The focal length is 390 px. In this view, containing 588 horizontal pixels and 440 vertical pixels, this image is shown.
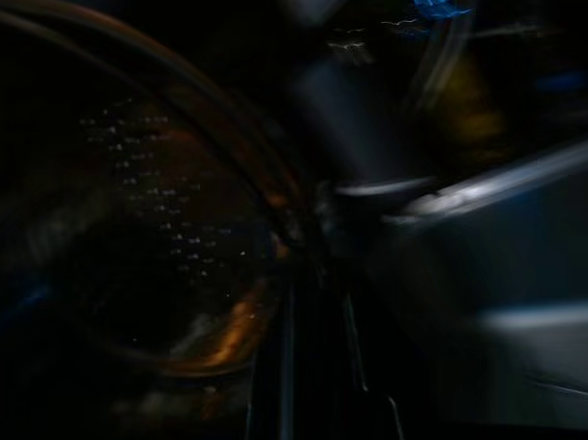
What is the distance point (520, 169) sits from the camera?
18.30 inches

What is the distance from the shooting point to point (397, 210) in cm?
57.9

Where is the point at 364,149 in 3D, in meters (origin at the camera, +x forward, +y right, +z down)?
(0.565, 0.103, -0.104)

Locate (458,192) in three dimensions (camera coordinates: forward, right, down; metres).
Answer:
(0.521, 0.222, -0.037)

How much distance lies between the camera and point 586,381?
0.414 metres

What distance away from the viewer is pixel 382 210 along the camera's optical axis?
0.591 m

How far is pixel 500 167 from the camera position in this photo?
487 millimetres

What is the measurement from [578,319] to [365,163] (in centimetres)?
33.5

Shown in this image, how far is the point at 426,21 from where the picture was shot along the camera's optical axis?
0.518 meters

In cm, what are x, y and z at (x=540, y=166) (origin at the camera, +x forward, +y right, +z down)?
(44.7, 28.7, -6.2)

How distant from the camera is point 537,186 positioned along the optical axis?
17.92 inches

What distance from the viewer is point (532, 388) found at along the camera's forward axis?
44.1cm

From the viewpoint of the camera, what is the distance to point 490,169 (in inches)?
19.65
